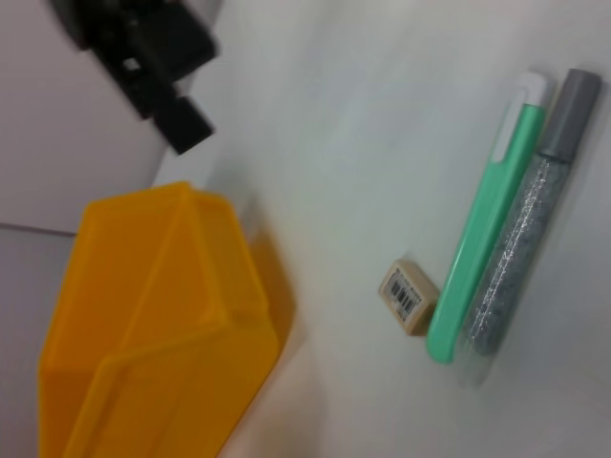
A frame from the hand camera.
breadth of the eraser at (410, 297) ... 3 centimetres.
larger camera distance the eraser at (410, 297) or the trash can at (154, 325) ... The trash can.
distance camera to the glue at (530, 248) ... 22 centimetres.
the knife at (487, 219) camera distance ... 24 centimetres.
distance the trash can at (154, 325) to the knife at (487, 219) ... 33 centimetres.
